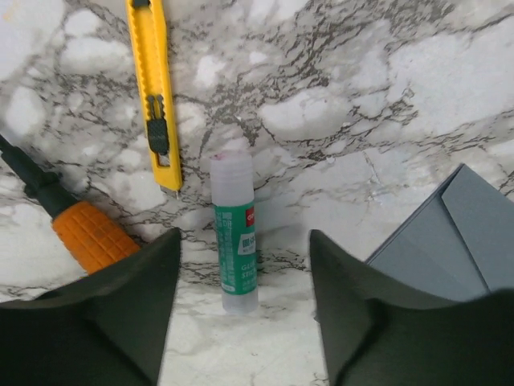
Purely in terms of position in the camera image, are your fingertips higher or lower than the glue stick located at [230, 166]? lower
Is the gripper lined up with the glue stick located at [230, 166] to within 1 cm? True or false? false
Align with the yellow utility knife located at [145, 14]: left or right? left
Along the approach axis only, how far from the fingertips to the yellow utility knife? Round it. 6 cm
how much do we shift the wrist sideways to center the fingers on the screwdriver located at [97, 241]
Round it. left: 7 cm
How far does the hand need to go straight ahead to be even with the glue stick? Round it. 2 cm
